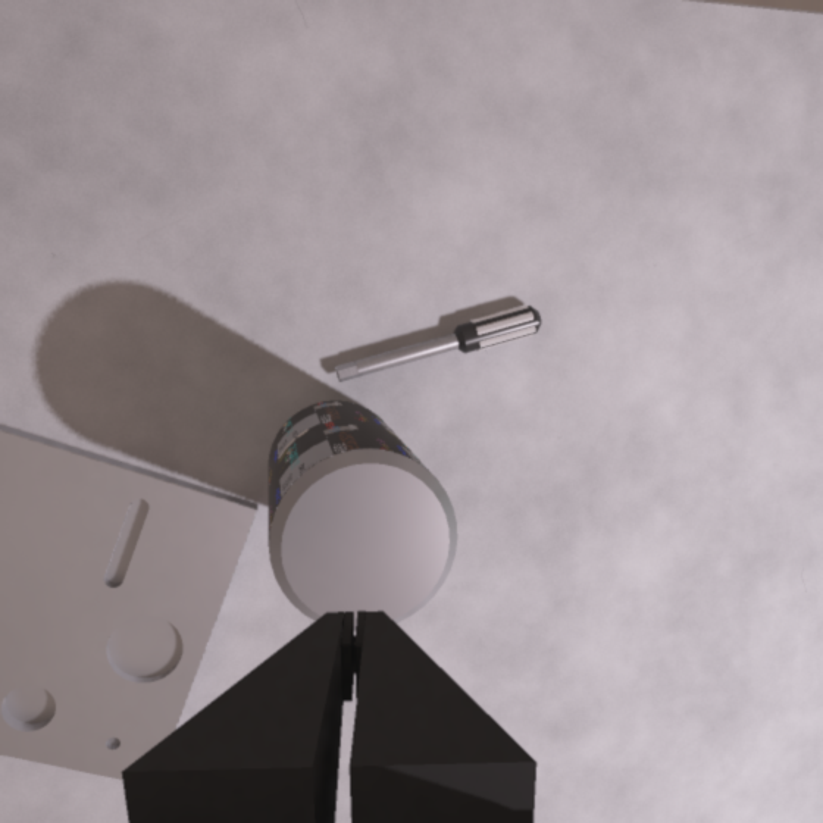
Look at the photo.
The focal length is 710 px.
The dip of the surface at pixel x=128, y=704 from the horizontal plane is 0 deg.
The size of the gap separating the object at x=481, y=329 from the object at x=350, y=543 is 10mm.
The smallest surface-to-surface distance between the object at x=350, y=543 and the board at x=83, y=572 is 10mm.
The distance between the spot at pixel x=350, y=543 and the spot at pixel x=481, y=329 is 147mm.
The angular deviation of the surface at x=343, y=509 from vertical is 90 deg.
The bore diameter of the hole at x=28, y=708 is 24mm.
